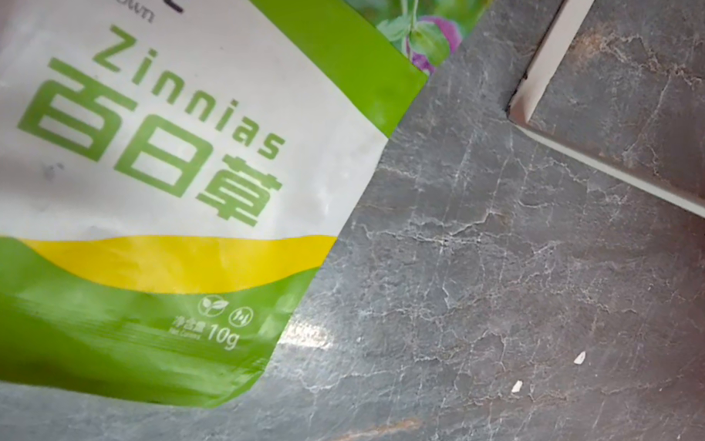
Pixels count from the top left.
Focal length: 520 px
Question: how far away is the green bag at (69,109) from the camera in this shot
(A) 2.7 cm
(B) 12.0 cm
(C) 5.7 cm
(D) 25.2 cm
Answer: B

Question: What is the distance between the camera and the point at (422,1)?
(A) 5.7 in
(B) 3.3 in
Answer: A

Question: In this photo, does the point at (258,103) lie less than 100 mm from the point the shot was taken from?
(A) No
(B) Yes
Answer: A

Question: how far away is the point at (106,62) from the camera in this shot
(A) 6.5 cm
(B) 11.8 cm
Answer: B

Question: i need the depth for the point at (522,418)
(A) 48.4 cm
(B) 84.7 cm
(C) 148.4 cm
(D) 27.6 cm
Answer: D

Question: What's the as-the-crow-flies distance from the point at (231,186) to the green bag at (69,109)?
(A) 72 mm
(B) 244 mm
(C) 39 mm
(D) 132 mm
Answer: C

